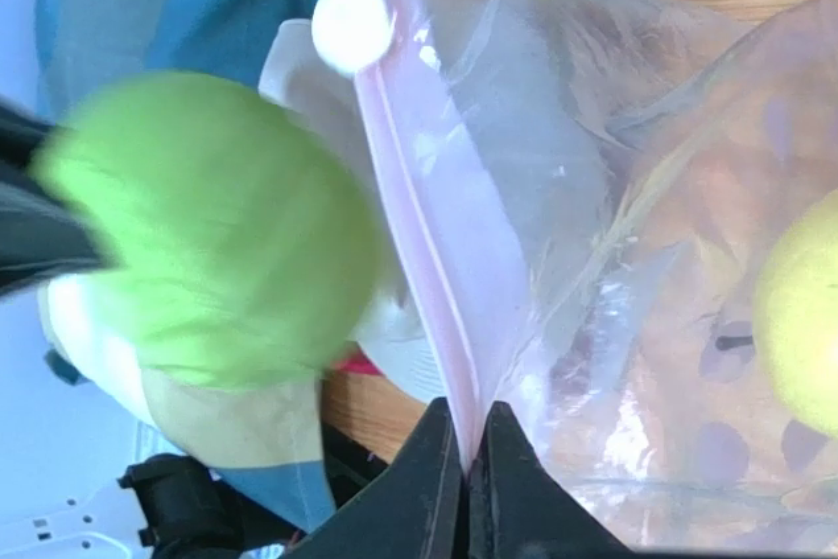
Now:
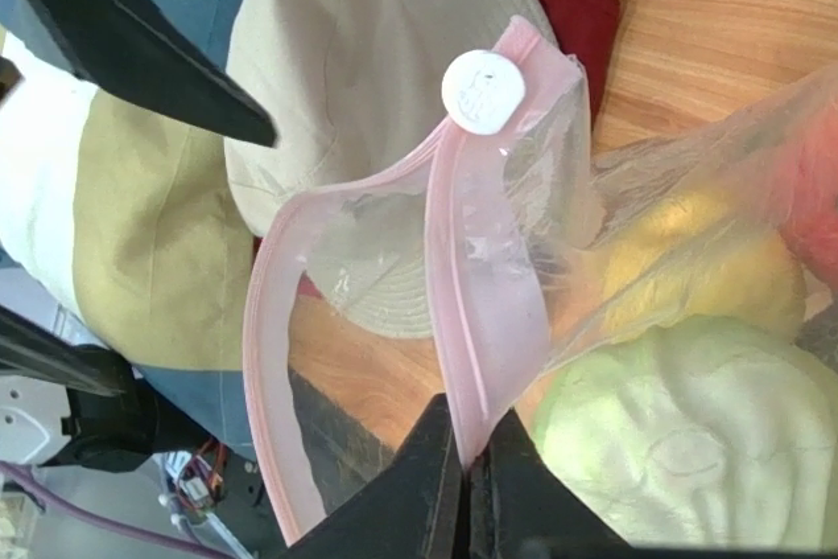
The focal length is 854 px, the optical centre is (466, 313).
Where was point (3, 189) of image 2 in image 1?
[66, 313]
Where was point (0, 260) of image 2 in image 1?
[76, 378]
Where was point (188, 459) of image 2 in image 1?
[281, 550]
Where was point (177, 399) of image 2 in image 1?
[258, 497]
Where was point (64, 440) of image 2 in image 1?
[147, 552]
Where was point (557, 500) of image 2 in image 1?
on the gripper
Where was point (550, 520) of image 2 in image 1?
on the gripper
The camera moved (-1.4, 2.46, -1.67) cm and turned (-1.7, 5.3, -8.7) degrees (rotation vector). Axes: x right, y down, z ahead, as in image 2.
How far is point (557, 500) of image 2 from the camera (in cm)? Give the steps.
In image 1: it moves with the camera, so can't triangulate
Depth by eye: about 9.6 cm
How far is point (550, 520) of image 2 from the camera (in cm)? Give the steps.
In image 1: it moves with the camera, so can't triangulate
Depth by eye: about 8.9 cm
